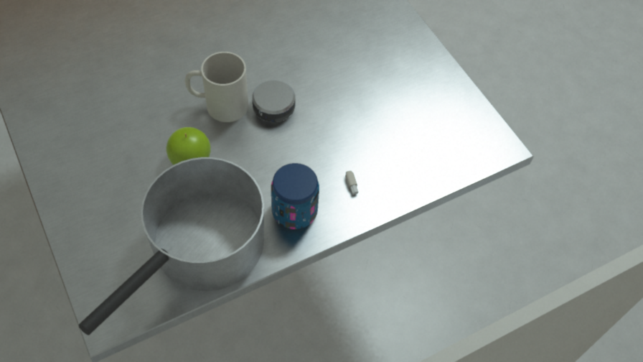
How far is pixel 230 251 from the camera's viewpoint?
1.255 m

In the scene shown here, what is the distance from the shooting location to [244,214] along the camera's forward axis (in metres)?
1.296

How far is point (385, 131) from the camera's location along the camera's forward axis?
1414 millimetres

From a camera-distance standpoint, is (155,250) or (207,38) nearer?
(155,250)

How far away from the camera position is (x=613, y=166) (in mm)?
2420

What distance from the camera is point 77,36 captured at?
151.4cm

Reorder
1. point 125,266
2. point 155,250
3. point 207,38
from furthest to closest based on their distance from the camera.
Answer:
point 207,38 > point 125,266 > point 155,250

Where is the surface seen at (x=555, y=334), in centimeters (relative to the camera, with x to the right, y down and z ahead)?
(36.6, 23.9, 111.9)

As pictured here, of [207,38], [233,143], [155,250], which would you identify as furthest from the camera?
[207,38]

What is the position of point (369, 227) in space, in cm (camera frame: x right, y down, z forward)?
(8.6, 8.4, 129.8)

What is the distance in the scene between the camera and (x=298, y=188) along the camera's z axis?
47.99 inches

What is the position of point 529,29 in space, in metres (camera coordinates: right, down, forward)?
(0.797, -0.579, 2.746)

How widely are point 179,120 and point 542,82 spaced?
1.635m

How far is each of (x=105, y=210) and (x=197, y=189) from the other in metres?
0.171

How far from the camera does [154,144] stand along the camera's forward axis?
1375 millimetres

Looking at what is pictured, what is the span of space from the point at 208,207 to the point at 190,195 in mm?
40

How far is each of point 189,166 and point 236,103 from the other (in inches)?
7.75

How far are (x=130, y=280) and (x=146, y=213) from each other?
14.4 cm

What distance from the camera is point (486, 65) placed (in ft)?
8.658

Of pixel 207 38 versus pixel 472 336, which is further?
pixel 207 38

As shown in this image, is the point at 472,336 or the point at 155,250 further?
the point at 155,250

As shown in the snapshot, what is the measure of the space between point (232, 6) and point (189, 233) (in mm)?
573

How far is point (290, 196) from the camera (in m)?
1.210
